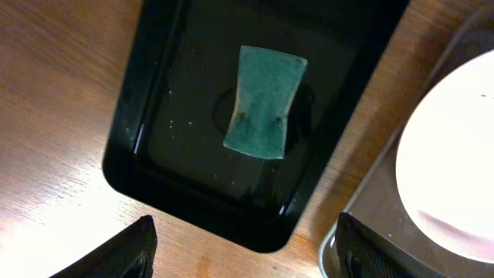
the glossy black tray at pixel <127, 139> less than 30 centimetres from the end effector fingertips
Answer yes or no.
yes

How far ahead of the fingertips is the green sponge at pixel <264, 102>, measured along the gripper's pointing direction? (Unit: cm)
13.5 centimetres in the pointing direction.

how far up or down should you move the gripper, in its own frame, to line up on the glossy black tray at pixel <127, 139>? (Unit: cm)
You'd move 3.9 centimetres down.

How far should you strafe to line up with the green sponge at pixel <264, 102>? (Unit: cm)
Estimate: 1.5 centimetres right.

